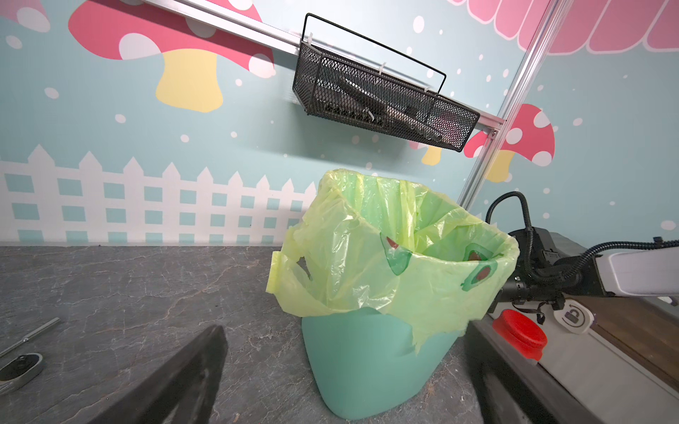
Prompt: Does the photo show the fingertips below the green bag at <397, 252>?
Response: Yep

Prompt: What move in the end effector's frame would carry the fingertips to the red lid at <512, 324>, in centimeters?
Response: 27.1 cm to the right, 24.0 cm down, 19.3 cm forward

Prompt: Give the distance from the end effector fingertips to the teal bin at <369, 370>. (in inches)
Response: About 8.1 in

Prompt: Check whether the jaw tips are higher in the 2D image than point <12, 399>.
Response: Yep

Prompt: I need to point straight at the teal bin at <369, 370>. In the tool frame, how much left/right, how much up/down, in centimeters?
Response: 2.9 cm to the right, 18.0 cm down

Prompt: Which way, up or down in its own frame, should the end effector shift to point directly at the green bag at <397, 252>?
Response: Down

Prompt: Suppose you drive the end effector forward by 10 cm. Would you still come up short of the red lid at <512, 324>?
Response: Yep

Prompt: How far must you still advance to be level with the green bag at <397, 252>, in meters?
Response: About 0.095 m

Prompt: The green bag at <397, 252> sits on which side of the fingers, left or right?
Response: Right

